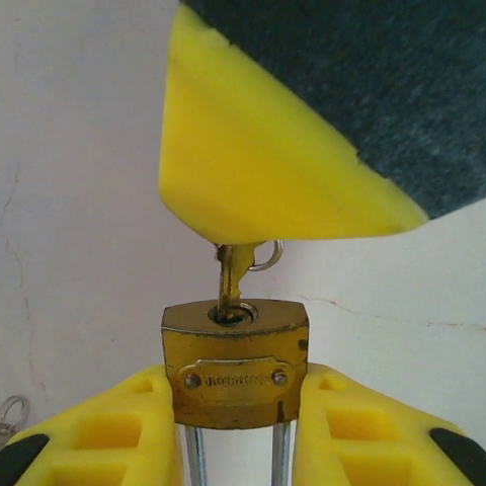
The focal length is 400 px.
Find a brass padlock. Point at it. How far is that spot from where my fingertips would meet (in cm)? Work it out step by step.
Where the fingertips would meet: pixel (239, 390), depth ≈ 9.4 cm
Brass padlock: pixel (235, 375), depth ≈ 8.1 cm
Forward = object depth - fingertip depth = 8.1 - 9.4 = -1.3 cm
Right of the fingertips ≈ -0.1 cm
Down from the fingertips ≈ -0.8 cm
Total distance = sqrt(forward^2 + right^2 + down^2) = sqrt((-1.3)^2 + (-0.1)^2 + (-0.8)^2) = 1.5 cm
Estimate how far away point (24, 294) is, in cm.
28.7
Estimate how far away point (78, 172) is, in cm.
31.7
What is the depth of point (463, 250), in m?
0.202
